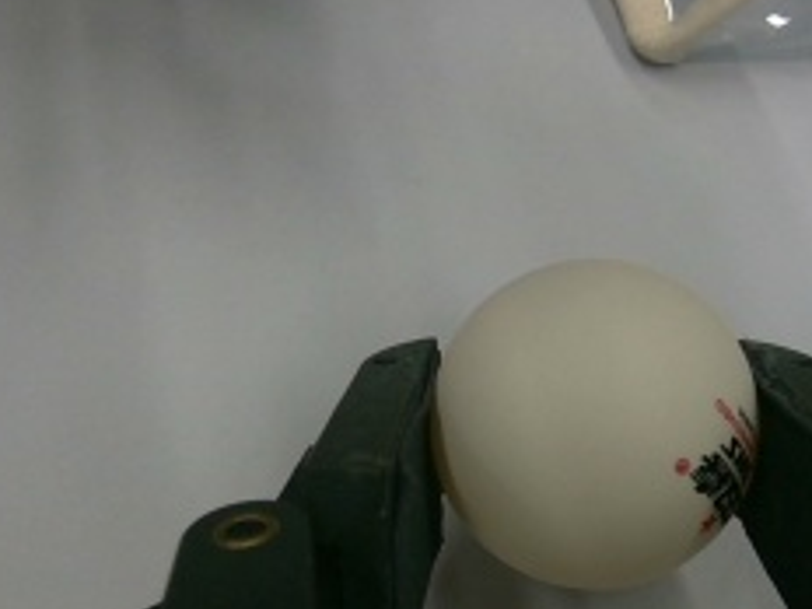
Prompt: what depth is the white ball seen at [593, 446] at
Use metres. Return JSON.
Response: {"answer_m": 0.067}

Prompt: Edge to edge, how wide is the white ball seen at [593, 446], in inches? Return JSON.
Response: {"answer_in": 1.2}

